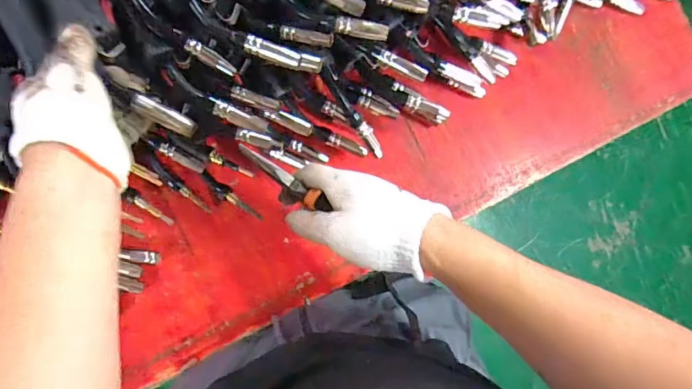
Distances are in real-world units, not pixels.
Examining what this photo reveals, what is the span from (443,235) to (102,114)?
26.8 centimetres

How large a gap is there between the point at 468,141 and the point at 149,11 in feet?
1.427

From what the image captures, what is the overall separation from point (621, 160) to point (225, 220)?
4.580ft

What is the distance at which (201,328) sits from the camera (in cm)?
54.7

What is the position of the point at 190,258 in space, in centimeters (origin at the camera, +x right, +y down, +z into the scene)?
(-19.5, 8.0, 54.9)

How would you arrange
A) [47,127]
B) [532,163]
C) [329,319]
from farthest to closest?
[532,163], [329,319], [47,127]

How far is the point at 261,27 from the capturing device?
0.441 m

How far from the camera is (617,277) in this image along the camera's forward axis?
59.54 inches

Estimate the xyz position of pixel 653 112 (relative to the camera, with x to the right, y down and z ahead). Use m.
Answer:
(0.441, -0.119, 0.653)

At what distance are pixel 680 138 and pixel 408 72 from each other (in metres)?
1.536

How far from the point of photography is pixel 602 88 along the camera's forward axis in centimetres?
65.3

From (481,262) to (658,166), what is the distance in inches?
60.73

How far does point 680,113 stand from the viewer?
1553 millimetres

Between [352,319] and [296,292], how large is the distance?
0.086 metres

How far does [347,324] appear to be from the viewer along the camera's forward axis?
504 mm

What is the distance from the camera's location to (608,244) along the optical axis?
1.505 metres

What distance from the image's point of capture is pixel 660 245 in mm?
1564

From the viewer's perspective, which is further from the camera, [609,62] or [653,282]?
[653,282]

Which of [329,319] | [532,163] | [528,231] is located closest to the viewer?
[329,319]

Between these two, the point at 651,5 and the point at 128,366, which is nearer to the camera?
the point at 128,366

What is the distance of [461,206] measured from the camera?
1.986ft

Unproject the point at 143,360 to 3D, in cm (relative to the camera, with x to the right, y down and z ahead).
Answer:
(-24.4, 20.0, 53.0)

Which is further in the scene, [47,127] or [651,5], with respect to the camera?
[651,5]
